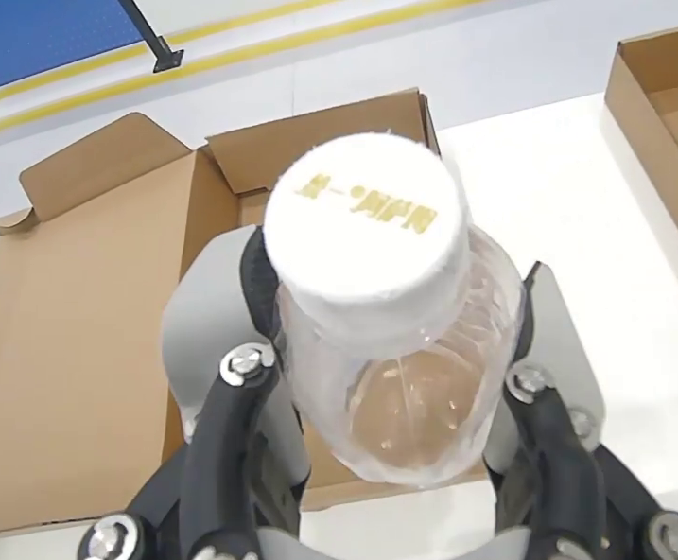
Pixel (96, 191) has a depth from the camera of 48 cm.
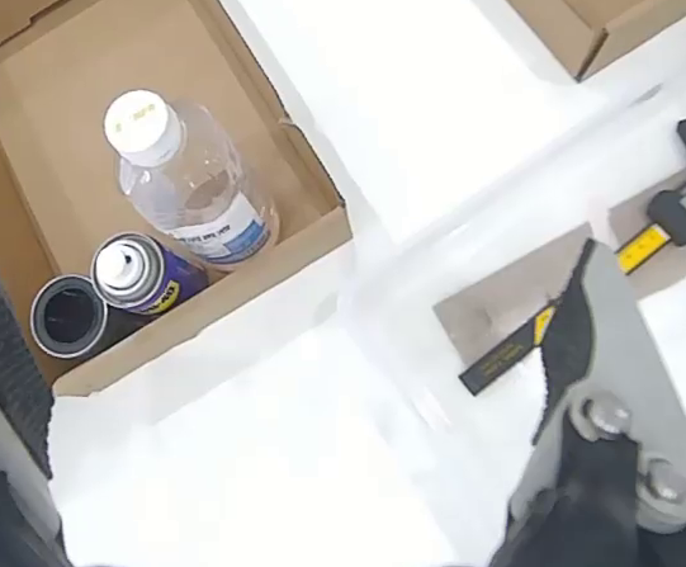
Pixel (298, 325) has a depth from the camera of 42 cm.
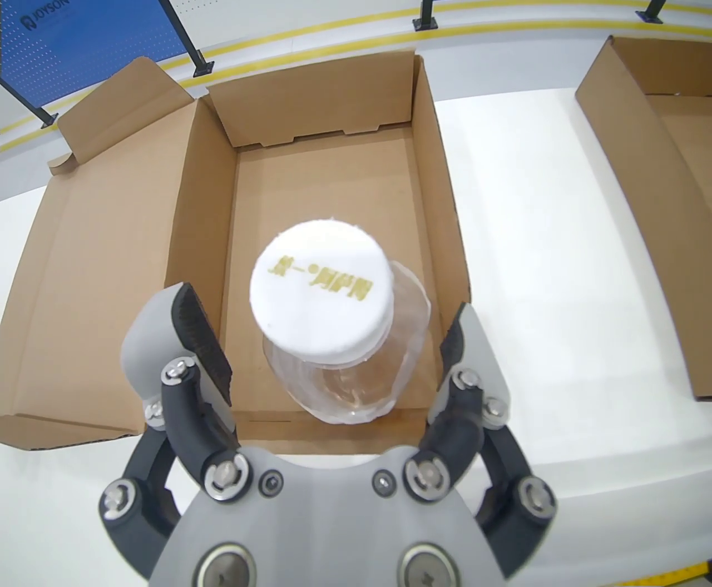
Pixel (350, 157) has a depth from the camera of 28 cm.
